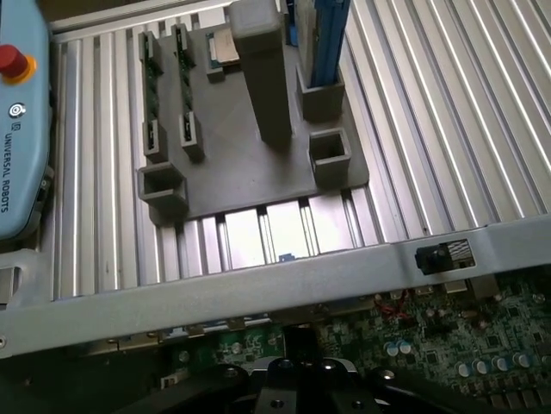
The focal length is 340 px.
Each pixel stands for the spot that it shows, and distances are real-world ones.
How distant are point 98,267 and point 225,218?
124 millimetres

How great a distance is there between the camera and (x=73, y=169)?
0.34m

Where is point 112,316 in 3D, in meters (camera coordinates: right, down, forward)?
(-0.060, 0.039, 0.124)

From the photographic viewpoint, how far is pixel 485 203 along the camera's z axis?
29.6 cm

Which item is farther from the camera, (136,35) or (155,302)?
(136,35)

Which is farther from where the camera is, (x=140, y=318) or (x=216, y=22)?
(x=216, y=22)

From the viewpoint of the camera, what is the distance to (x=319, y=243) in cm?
29.8

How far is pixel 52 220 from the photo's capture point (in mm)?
326

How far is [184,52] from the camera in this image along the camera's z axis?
0.34 meters

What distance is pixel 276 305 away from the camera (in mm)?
120

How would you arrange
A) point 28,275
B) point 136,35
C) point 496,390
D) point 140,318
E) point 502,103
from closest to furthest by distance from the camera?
point 140,318 < point 28,275 < point 496,390 < point 502,103 < point 136,35

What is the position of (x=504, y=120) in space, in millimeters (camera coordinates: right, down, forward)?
(218, -86, 319)

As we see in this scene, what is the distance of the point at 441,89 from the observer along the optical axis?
0.34m

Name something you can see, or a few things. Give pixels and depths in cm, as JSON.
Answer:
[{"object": "teach pendant", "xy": [20, 120], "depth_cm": 31.8}, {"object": "motherboard", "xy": [430, 341], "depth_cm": 24.7}, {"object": "grey fixture plate", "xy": [250, 164], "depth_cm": 31.9}, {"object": "case wall", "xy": [257, 289], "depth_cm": 12.2}]

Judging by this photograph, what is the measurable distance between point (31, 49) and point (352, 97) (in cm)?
33.0

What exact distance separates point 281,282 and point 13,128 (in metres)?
0.33

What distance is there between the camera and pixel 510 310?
24.7cm

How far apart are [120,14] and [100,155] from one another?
0.19m
